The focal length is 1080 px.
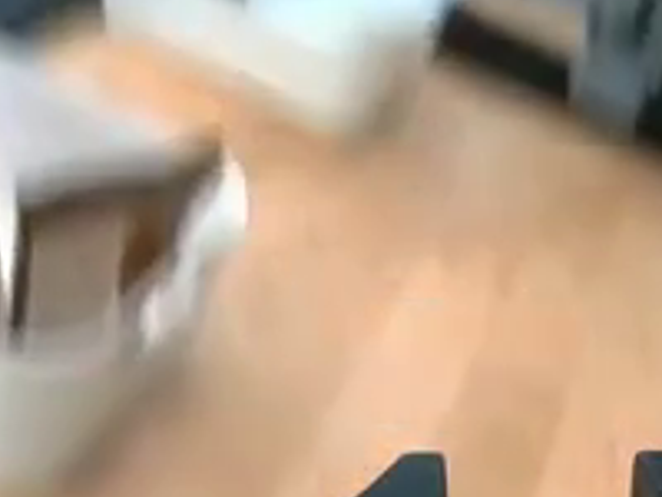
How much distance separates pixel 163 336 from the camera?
41.5 cm

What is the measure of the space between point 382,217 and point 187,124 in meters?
0.119

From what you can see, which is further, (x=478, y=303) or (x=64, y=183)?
(x=478, y=303)

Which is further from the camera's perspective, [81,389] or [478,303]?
[478,303]

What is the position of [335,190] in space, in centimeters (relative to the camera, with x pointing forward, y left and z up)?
(60.0, -0.4, 3.1)

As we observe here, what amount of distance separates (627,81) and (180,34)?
32.3 centimetres

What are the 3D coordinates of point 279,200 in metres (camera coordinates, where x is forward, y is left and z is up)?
(0.575, 0.026, 0.024)

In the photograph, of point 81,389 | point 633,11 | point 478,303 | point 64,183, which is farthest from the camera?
point 633,11

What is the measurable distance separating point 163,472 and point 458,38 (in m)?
0.458

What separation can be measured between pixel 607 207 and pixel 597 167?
0.148 ft

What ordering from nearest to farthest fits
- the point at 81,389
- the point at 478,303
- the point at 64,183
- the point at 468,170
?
the point at 64,183
the point at 81,389
the point at 478,303
the point at 468,170

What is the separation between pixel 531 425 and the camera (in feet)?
1.608

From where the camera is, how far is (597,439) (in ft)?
1.628

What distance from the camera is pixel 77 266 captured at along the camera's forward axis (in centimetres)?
35.3

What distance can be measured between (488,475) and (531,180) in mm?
259

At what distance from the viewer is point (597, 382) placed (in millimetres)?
529

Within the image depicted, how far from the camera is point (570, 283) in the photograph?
1.948 ft

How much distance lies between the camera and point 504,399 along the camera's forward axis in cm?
50.0

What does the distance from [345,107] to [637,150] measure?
0.755 feet

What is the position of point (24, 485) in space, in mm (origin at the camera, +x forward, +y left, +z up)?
(382, 106, -83)

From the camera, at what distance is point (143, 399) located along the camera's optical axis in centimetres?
43.8

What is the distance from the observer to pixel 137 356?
394 millimetres

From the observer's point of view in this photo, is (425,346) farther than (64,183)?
Yes
